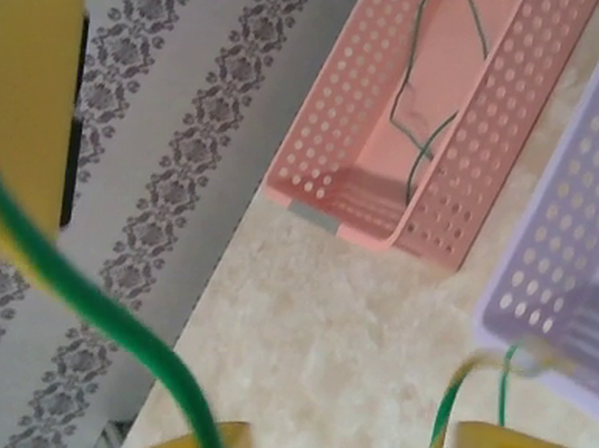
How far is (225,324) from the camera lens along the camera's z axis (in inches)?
27.43

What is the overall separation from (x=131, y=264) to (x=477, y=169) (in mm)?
488

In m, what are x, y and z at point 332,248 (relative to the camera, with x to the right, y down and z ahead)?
(0.034, 0.025, 0.607)

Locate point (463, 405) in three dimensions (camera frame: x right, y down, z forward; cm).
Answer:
(11.5, 12.7, 42.0)

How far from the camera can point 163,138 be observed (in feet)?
2.514

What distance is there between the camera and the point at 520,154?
470 millimetres

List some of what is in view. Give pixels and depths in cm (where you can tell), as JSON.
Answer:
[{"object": "pink basket", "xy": [506, 123], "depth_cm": 45.0}, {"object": "green-and-yellow cable", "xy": [87, 293]}, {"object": "dark cable", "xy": [413, 55]}]

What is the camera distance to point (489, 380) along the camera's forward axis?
41.2 centimetres

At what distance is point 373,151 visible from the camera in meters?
0.614

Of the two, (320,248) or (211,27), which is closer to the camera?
(320,248)

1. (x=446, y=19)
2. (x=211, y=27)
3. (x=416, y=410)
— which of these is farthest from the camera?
(x=211, y=27)

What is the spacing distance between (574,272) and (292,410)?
0.956 feet

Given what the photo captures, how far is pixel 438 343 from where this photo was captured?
0.459m

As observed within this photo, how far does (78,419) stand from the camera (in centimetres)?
79.8

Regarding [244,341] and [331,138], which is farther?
[244,341]

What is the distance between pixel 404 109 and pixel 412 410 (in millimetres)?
297

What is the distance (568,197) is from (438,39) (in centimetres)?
30.9

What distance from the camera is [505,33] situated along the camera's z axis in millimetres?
420
